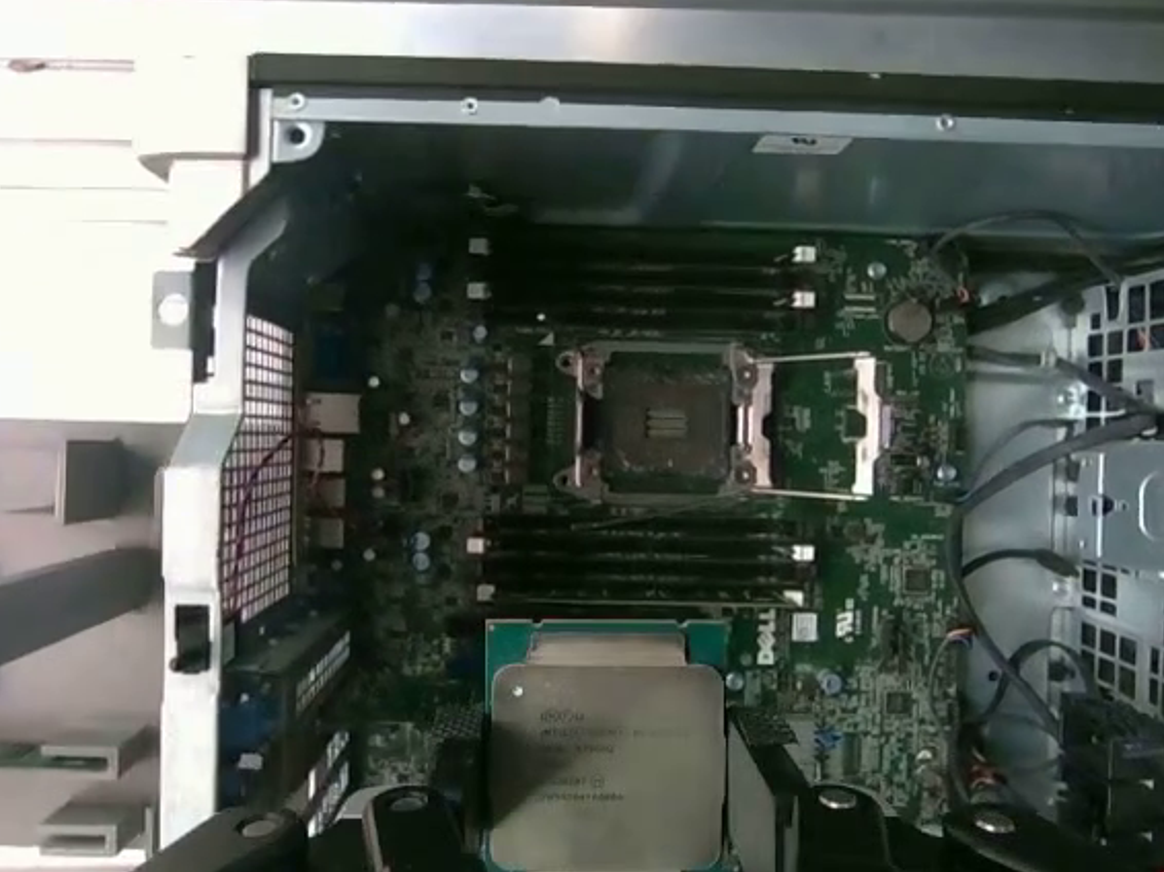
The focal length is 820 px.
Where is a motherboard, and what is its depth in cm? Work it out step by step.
Position in the image: (657, 428)
Edges: (310, 506), (943, 530)
Apparent size = sqrt((943 - 310)^2 + (530 - 506)^2) = 633 px
Real size: about 29.7 cm
Distance = focal length * real size / apparent size = 820 * 29.7 / 633 = 38.5 cm
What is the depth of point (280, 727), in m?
0.274
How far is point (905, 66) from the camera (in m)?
0.403
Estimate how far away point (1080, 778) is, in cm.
33.8
